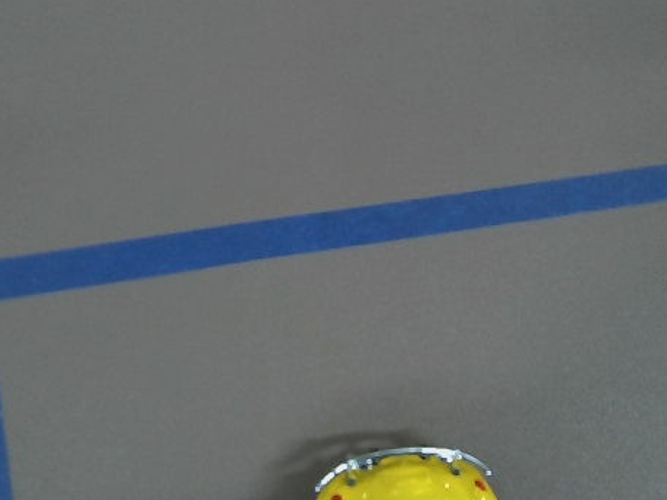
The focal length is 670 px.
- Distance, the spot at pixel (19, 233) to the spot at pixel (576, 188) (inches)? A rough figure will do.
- approx. 6 inches
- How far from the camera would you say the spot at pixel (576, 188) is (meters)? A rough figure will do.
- approx. 0.18 meters
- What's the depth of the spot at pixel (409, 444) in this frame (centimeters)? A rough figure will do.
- approx. 17 centimeters
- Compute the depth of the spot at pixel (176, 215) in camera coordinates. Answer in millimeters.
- approx. 174 millimeters
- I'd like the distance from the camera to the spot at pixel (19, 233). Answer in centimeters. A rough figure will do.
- approx. 17 centimeters
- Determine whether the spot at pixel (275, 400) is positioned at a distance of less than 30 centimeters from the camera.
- yes
